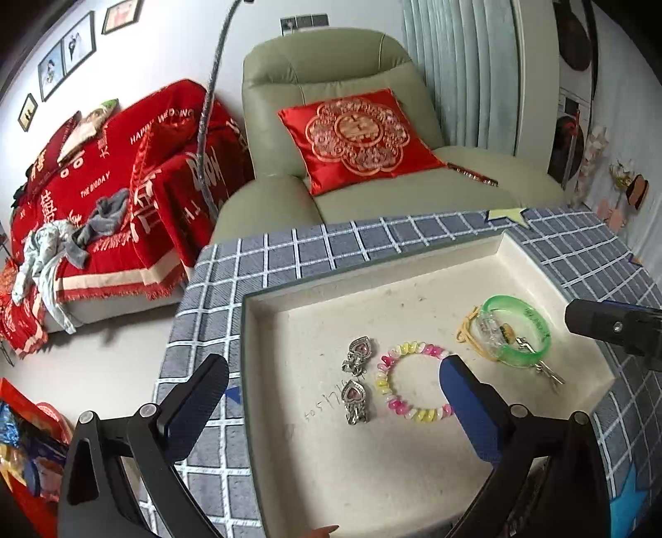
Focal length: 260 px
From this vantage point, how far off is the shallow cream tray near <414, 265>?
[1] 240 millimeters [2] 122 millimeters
1
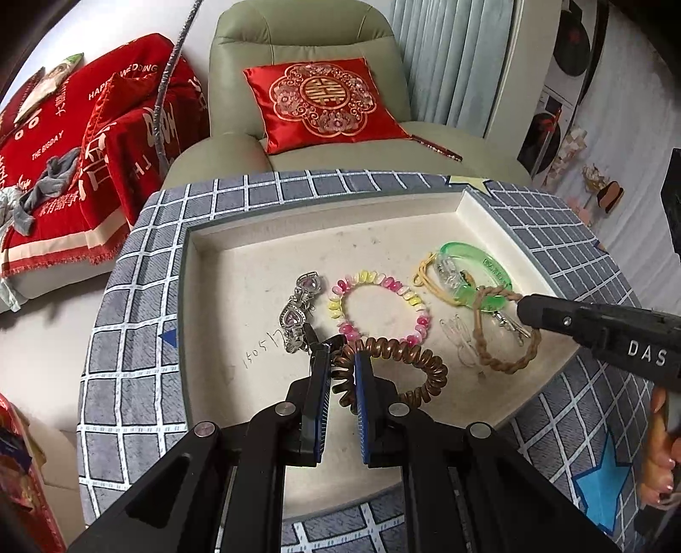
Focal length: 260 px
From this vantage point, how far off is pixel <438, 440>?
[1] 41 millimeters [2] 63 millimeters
2
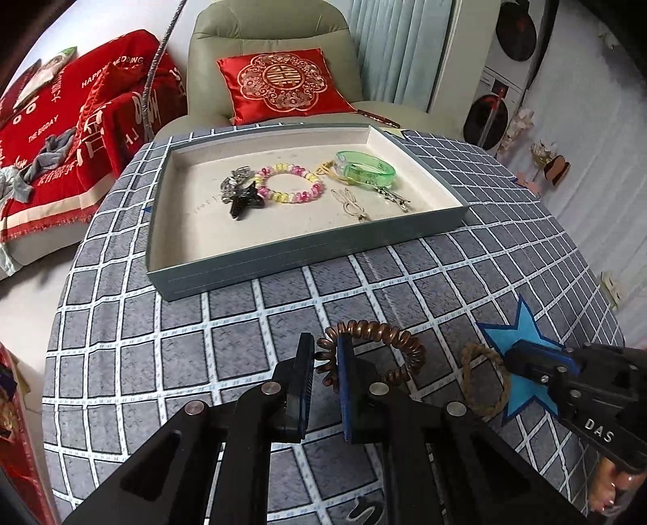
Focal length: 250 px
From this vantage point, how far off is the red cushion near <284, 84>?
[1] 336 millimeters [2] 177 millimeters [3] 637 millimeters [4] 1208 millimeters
3
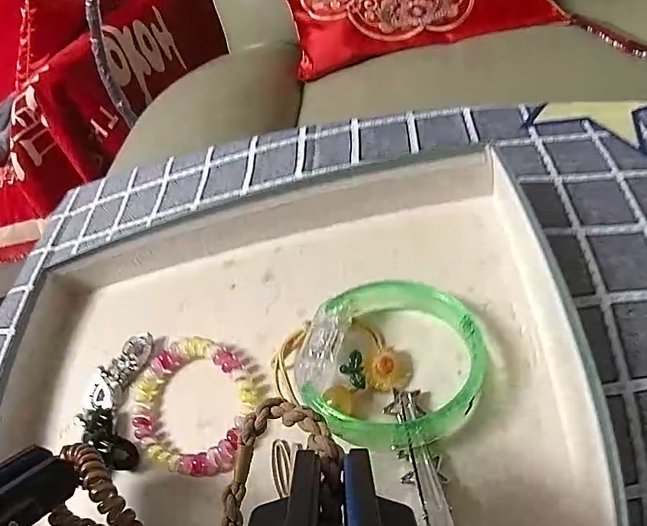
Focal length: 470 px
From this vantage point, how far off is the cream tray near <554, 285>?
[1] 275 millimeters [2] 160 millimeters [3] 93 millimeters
2
